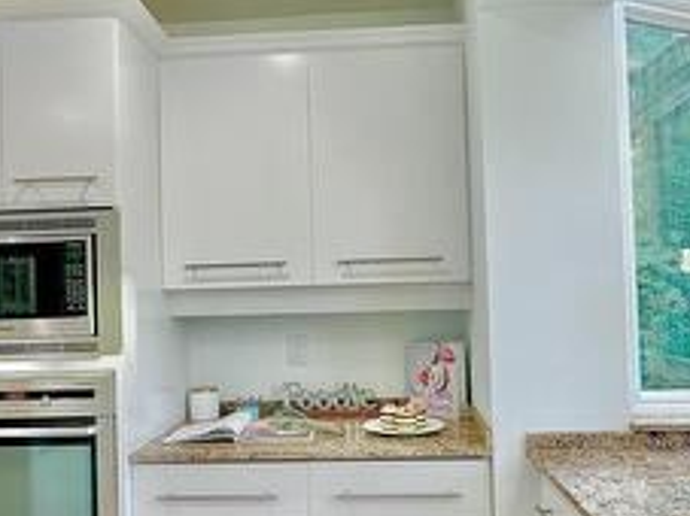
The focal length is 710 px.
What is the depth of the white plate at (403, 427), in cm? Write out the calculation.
Opposite edges: (362, 426), (444, 429)
Physical size ~ 26.6 cm
Size in the image = sqrt((444 - 362)**2 + (429 - 426)**2) = 82 px
Distance = focal length * physical size / size in the image = 710 * 26.6 / 82 = 230.3 cm
